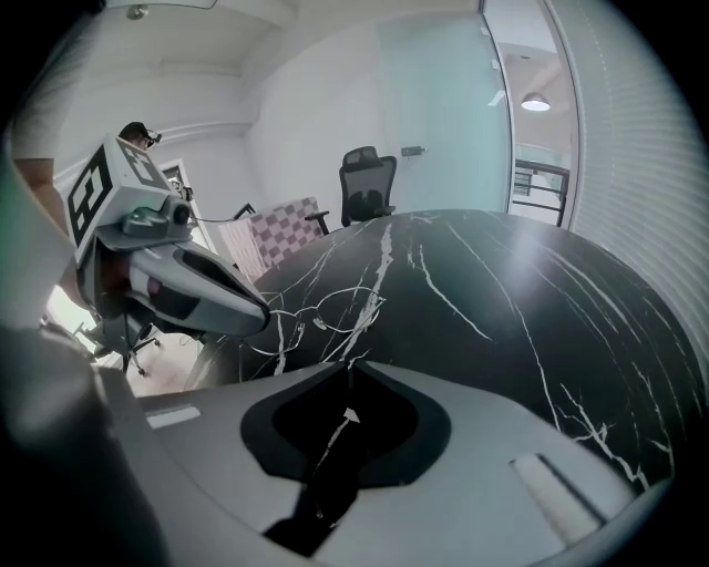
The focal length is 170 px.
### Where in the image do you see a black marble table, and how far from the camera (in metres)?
(x=500, y=289), 0.16 m

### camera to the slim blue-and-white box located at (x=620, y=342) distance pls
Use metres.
I'd need a view that shows the slim blue-and-white box, and this one doesn't.

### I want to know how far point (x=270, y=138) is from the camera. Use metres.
1.67 m

